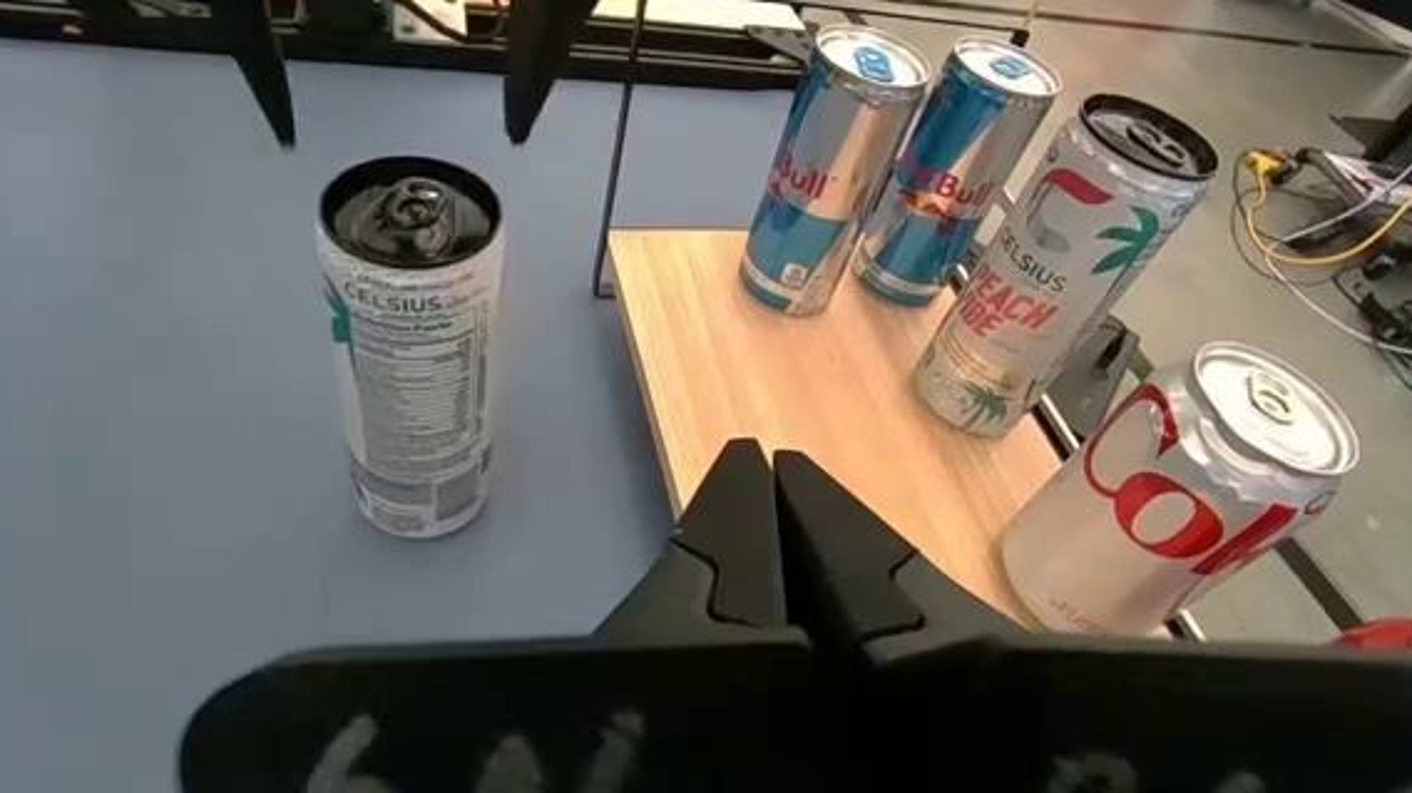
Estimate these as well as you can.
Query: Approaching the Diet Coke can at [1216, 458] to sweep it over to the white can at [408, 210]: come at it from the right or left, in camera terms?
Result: right
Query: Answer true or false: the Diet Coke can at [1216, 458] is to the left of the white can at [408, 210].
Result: false
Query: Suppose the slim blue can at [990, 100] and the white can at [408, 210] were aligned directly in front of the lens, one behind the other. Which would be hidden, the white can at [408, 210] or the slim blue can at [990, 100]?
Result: the slim blue can
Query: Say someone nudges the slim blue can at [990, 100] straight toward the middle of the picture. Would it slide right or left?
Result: left
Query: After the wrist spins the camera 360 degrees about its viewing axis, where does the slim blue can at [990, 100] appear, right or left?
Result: right
